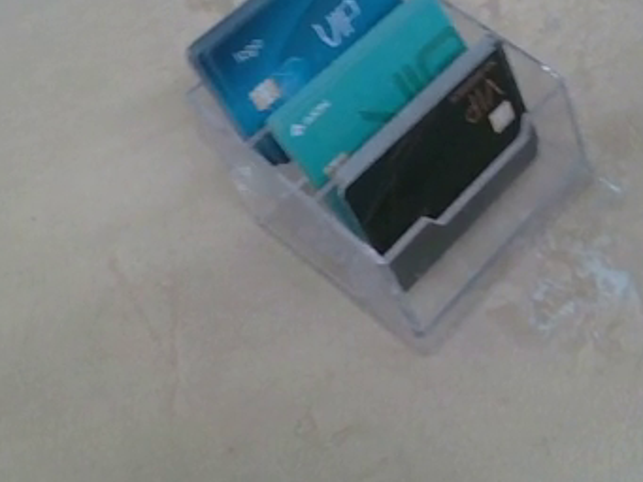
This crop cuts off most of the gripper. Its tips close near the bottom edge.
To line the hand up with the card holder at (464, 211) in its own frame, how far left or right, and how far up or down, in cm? right by 4.8 centimeters; down by 4.6 centimeters
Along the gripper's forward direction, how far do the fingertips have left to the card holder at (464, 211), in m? 0.169 meters
